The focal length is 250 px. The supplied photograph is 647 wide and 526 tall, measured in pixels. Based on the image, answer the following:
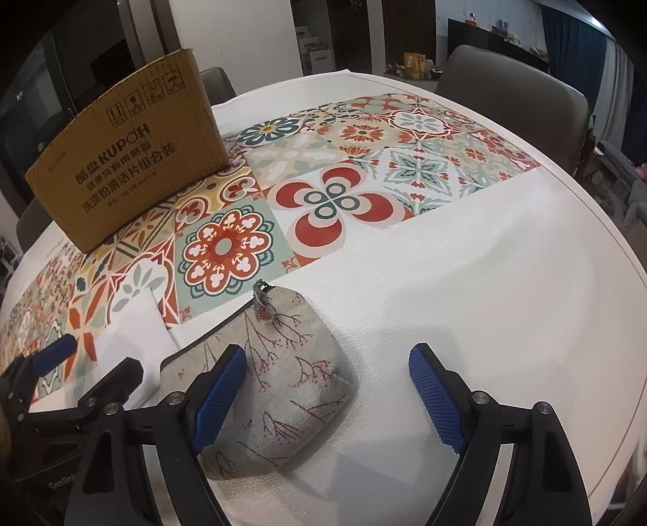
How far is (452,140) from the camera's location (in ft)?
0.787

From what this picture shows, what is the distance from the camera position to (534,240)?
15.2 centimetres

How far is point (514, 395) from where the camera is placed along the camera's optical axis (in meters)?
0.099

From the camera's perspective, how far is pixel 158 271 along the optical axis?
0.573ft

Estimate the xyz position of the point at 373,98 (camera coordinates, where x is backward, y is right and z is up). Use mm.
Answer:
(-340, 78, 307)

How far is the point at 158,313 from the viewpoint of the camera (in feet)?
0.490

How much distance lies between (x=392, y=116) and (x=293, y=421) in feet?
1.193

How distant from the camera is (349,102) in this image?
1.095 ft

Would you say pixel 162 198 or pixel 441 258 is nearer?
pixel 441 258

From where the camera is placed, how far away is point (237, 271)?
16.3 cm

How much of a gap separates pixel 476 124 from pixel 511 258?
0.890 feet

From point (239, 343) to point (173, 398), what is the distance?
5.7 centimetres

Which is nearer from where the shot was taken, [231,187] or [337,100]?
[231,187]

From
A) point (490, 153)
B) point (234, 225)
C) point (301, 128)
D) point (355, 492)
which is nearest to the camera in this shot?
point (355, 492)

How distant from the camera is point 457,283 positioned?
0.141m

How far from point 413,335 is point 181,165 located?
0.266 metres

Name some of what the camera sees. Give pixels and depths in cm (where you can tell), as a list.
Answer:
- white cloth (464, 251): 15.3 cm
- pouch (275, 380): 10.3 cm
- round table (505, 283): 13.6 cm
- white wall (251, 36)

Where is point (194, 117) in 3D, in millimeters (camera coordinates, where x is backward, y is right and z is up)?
(-181, -130, 158)
